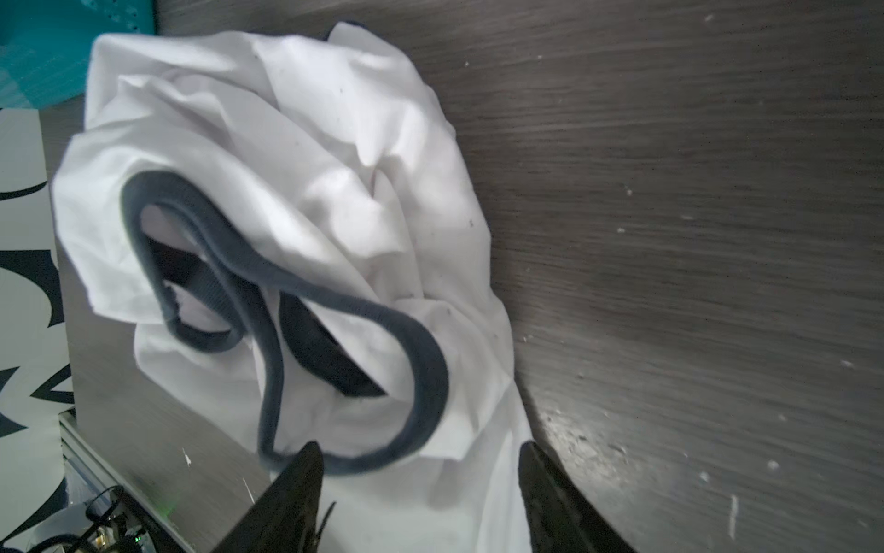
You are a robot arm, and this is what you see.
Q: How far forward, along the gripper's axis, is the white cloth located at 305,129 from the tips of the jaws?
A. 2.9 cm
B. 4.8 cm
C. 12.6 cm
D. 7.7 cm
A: D
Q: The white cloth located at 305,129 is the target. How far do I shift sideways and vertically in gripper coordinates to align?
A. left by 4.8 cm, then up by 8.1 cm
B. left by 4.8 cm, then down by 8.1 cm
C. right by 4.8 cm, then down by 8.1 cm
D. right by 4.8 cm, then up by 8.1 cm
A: A
